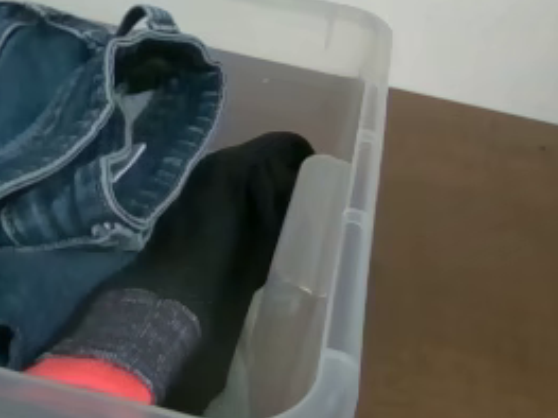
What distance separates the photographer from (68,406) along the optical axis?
0.447 ft

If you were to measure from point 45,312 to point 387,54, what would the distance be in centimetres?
18.7

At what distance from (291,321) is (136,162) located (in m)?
0.094

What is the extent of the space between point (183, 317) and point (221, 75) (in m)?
0.137

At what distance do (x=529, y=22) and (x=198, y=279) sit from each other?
0.439 meters

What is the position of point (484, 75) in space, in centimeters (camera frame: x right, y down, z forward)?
(18.2, -11.8, 59.9)

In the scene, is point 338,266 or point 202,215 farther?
point 202,215

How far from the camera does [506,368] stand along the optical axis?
0.349 metres

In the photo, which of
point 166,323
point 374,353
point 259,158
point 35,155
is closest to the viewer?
point 166,323

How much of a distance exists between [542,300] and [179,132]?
0.230 meters

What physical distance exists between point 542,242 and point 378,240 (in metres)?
0.113

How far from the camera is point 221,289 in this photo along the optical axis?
9.86 inches

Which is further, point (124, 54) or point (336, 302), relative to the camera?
point (124, 54)

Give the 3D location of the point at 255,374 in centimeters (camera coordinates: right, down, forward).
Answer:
(-0.8, 5.8, 24.9)

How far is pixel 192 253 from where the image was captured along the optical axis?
25.3cm

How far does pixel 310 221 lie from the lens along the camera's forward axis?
0.274 metres

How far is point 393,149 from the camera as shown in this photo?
0.524 m

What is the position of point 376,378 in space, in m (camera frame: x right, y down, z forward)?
(0.046, 0.079, 0.332)

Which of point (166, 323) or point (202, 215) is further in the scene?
point (202, 215)

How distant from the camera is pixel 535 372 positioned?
35.1 cm

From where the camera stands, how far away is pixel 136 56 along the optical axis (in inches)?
11.74

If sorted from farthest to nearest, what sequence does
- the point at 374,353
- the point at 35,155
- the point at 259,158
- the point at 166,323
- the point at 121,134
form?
the point at 374,353 > the point at 259,158 > the point at 121,134 > the point at 35,155 > the point at 166,323

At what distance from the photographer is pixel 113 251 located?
0.785 ft
